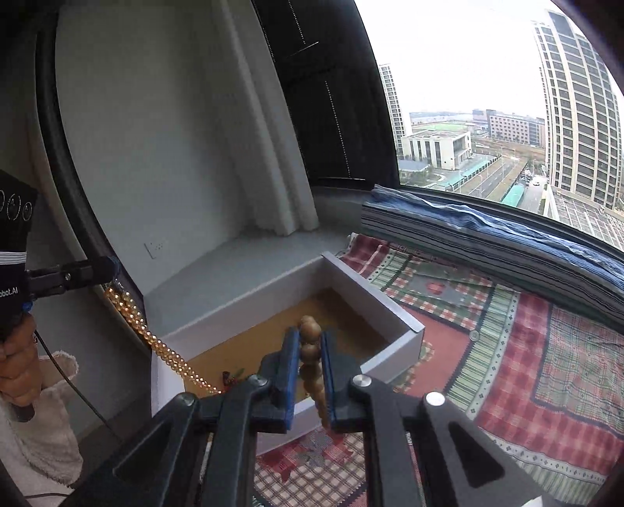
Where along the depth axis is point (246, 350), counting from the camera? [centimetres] 52.4 cm
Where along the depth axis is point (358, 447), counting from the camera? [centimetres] 29.7 cm
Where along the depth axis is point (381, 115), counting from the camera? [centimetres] 62.2 cm
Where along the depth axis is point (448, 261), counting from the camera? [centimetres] 56.9 cm
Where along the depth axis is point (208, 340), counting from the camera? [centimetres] 53.5 cm
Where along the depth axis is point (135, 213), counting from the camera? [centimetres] 78.2 cm
